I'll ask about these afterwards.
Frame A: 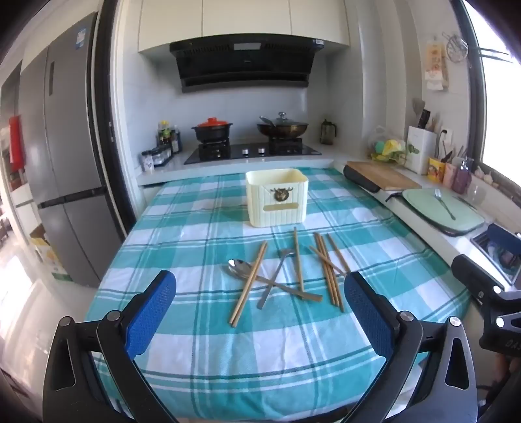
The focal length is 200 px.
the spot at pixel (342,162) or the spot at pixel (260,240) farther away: spot at pixel (342,162)
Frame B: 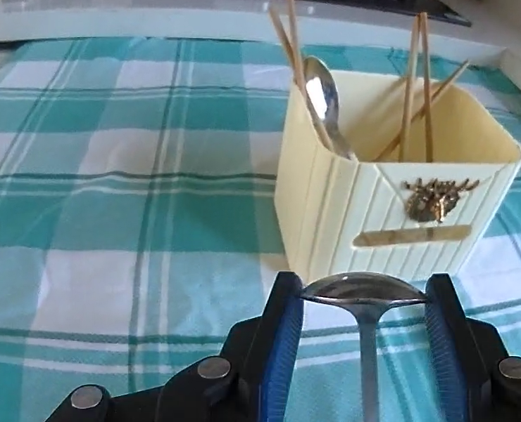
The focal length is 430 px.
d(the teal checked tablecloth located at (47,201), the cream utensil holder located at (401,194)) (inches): 12.0
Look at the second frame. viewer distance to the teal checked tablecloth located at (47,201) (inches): 14.5
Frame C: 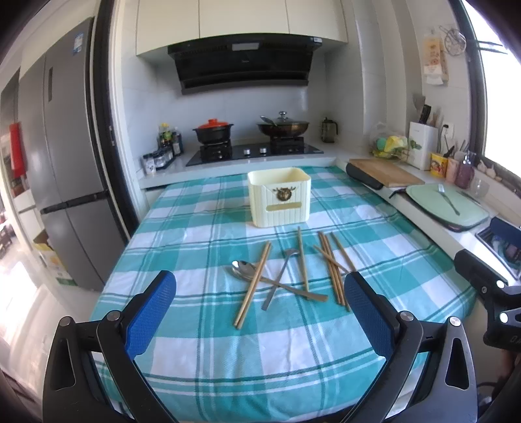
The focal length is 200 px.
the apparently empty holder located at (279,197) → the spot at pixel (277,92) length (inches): 44.9
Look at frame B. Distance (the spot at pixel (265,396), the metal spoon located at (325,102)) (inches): 11.1
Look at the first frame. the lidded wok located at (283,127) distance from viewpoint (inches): 40.6
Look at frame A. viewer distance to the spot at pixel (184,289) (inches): 14.4
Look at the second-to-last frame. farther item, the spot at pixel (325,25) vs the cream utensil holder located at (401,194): spot at pixel (325,25)
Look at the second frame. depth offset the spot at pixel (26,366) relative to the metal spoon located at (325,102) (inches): -2.9
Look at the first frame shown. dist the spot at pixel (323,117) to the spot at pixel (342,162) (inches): 27.7
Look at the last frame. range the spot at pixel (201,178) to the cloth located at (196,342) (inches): 31.1
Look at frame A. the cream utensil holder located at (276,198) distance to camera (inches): 20.3
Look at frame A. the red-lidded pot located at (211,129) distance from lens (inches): 40.9
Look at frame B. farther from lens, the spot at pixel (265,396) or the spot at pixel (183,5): spot at pixel (183,5)
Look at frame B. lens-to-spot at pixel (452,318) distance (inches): 3.6
